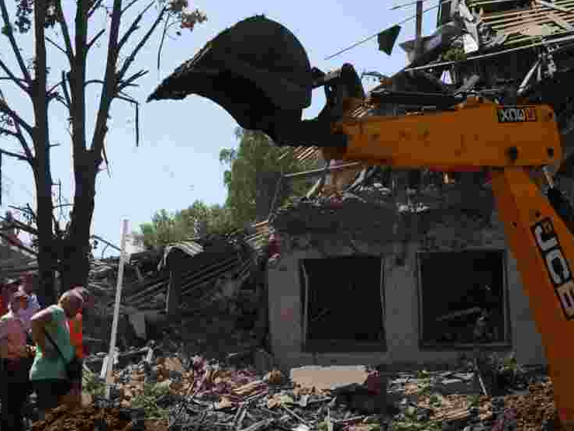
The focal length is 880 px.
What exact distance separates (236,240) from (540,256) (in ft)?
40.6

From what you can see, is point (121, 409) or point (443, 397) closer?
point (121, 409)

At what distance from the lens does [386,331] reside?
15.9 metres

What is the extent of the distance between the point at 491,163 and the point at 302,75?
180 cm

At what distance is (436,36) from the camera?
1770cm

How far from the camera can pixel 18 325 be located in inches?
376

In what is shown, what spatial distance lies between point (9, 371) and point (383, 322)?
8.02m

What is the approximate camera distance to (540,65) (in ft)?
50.5

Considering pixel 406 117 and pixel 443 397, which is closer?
pixel 406 117

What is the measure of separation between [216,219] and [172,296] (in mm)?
27189

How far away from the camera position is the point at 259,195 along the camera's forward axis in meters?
39.4

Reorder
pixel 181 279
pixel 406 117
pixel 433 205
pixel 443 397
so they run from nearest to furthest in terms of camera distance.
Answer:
1. pixel 406 117
2. pixel 443 397
3. pixel 433 205
4. pixel 181 279

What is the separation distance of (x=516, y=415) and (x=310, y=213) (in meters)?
8.22

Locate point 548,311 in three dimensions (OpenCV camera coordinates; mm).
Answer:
(2033, 749, 6886)

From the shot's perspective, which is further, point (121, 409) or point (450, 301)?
point (450, 301)

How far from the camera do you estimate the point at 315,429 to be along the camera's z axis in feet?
35.9

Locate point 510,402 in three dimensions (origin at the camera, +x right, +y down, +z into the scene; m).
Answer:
(2.52, 2.10, 9.93)

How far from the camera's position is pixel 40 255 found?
14.0 meters

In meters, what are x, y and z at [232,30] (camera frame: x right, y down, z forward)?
(-0.37, -1.25, 6.00)

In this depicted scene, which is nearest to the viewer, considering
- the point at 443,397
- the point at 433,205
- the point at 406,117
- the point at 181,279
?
the point at 406,117

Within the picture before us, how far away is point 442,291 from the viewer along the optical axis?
16.9m

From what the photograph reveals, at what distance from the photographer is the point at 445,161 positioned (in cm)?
690

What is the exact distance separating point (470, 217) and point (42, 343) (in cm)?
936
